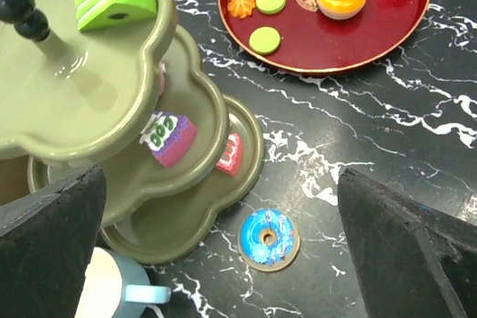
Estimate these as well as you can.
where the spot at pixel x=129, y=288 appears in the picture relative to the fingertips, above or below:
below
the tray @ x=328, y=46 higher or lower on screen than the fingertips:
higher
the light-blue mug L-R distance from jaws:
left by 98 mm
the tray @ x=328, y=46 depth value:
550 mm
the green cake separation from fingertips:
184 mm
